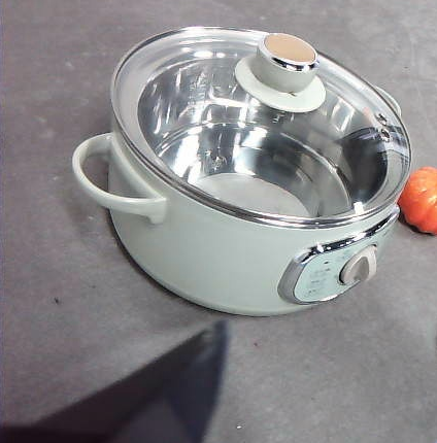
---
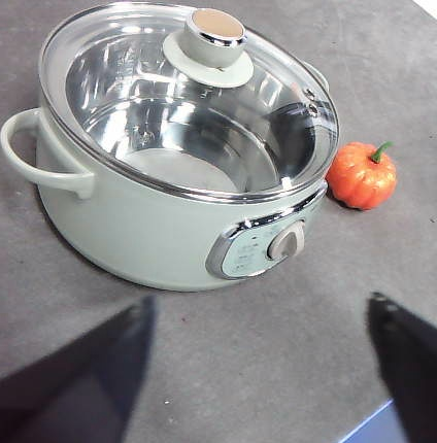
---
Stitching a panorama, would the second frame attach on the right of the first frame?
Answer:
yes
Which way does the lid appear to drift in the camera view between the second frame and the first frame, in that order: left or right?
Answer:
right
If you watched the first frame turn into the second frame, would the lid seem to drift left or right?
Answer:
left
